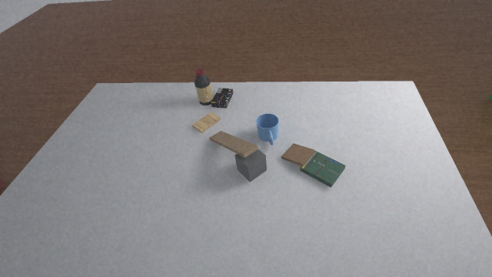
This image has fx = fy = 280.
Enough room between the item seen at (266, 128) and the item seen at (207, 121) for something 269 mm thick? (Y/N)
N.
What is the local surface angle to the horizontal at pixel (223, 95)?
0°.
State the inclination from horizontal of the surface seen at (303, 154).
12°.
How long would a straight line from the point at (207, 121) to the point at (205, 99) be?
115 mm.
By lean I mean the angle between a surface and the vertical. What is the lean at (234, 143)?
68°.
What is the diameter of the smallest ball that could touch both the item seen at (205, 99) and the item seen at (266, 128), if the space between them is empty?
254 mm.
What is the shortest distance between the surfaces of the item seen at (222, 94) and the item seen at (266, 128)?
184 mm.
